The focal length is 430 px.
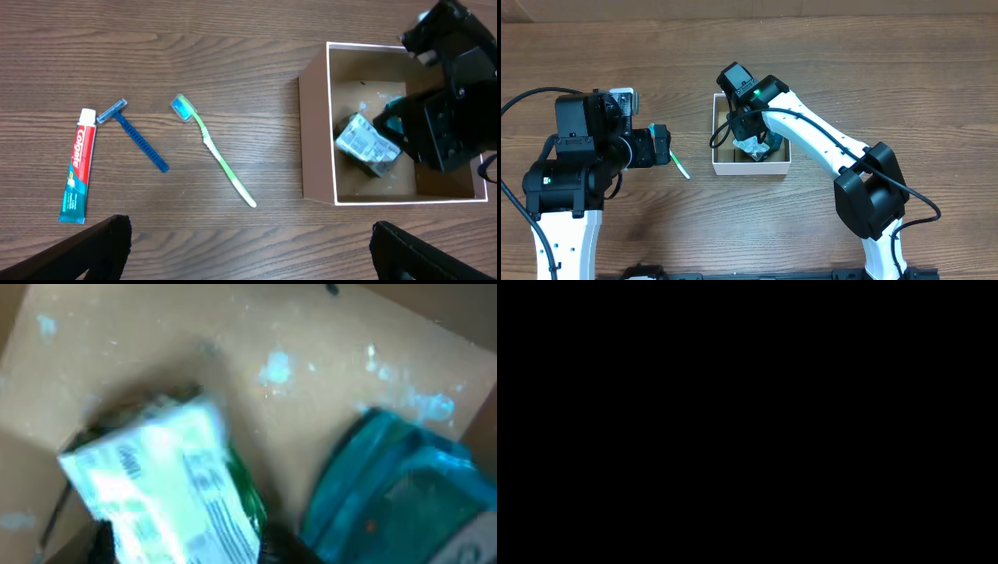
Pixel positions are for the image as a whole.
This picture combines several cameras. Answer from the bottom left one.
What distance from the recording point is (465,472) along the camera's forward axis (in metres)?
0.131

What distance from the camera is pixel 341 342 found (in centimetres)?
17.0

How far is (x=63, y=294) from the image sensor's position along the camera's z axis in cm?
15.3

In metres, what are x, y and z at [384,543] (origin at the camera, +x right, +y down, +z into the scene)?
(0.038, 0.034, 0.132)

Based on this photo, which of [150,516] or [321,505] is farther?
[321,505]

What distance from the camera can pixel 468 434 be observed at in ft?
0.606

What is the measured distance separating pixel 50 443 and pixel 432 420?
6.08 inches

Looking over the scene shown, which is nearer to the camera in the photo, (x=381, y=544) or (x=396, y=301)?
(x=381, y=544)

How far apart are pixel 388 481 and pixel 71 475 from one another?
0.341 feet

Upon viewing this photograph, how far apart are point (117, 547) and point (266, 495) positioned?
0.065 meters

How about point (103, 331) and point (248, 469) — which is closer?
point (103, 331)

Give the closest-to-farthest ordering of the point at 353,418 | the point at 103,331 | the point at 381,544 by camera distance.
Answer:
1. the point at 381,544
2. the point at 103,331
3. the point at 353,418

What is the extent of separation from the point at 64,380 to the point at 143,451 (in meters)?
0.050

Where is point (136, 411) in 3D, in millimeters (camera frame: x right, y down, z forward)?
(-41, -4, 151)

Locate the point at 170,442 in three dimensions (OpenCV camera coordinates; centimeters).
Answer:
(-2.7, 0.6, 14.2)

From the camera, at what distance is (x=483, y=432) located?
0.178m

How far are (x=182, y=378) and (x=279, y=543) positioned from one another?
0.097 meters

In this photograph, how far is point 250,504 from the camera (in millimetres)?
159

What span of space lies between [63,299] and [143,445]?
67mm

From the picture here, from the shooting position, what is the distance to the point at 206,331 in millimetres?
163

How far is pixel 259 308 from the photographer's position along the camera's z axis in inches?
6.42

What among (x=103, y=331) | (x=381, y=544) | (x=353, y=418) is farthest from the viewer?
(x=353, y=418)

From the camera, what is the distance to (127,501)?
146 mm
